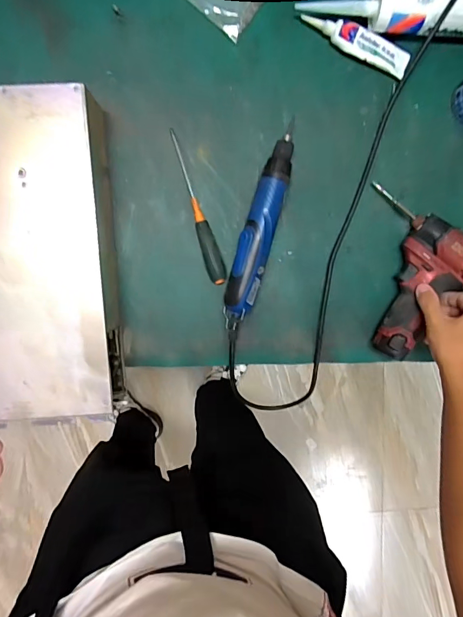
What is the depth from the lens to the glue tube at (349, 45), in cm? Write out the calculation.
Edges: (300, 14), (406, 67)
True span across the view ≈ 15.7 cm
Span in the image = √((406 - 300)² + (67 - 14)²) = 119 px
Focal length ≈ 400 px
Distance from the camera = focal length × true span / span in the image = 400 × 15.7 / 119 = 52.8 cm
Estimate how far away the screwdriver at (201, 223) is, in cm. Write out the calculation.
Edges: (169, 130), (221, 284)
True span across the view ≈ 21.9 cm
Span in the image = √((221 - 169)² + (284 - 130)²) = 163 px
Distance from the camera = focal length × true span / span in the image = 400 × 21.9 / 163 = 53.7 cm
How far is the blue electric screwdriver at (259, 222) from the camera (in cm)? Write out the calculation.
Edges: (292, 119), (233, 322)
True span across the view ≈ 28.5 cm
Span in the image = √((292 - 233)² + (322 - 119)²) = 211 px
Distance from the camera = focal length × true span / span in the image = 400 × 28.5 / 211 = 54.0 cm
